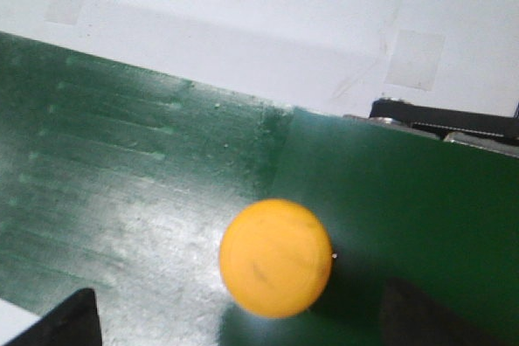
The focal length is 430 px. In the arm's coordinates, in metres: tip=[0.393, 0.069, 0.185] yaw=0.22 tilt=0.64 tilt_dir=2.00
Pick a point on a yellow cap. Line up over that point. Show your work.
Yellow cap: at (275, 258)
Going straight down, the gripper lands at: (263, 317)
Offset right in the picture ~ 0.006 m
Offset up in the picture ~ 0.020 m
Picture right, in the arm's axes = (cos(yaw), sin(yaw)) = (cos(0.22), sin(0.22)) = (0.976, 0.218)
Picture up, in the arm's axes = (-sin(yaw), cos(yaw)) = (-0.218, 0.976)
Move = offset right * picture right + offset up * picture up = 0.006 * (0.976, 0.218) + 0.020 * (-0.218, 0.976) = (0.001, 0.021) m
Goal = tip + move = (0.393, 0.069) + (0.001, 0.021) = (0.394, 0.090) m
Length of the move = sqrt(0.001**2 + 0.021**2) = 0.021 m
Lined up before moving (within 0.02 m)? 0.021 >= 0.02, so no
